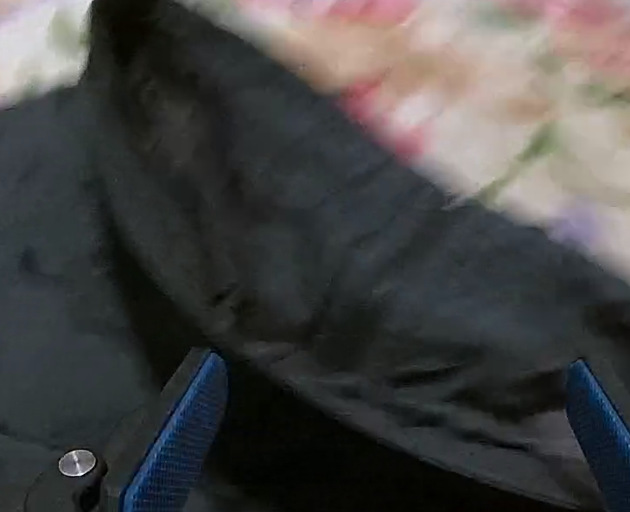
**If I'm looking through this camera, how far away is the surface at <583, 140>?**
~15.2 inches

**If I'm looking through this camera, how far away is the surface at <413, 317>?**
~7.9 inches

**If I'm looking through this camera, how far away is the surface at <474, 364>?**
~7.4 inches

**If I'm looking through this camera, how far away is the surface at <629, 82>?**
~18.9 inches

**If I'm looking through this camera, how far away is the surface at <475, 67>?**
~17.6 inches

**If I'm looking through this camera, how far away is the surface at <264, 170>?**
~9.3 inches

